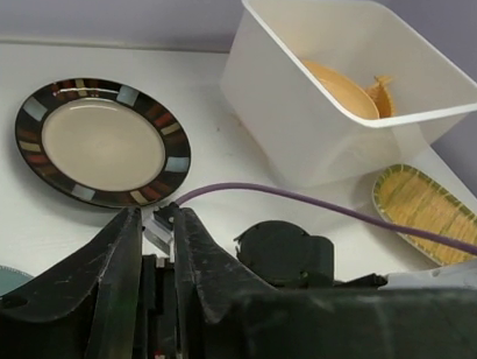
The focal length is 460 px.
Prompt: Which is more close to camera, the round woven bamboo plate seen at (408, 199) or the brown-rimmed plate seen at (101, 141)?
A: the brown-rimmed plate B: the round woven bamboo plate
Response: A

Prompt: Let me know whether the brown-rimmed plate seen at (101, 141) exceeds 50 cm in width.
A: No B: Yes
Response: A

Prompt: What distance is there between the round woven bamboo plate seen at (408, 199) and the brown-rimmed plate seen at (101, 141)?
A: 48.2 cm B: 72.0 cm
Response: A

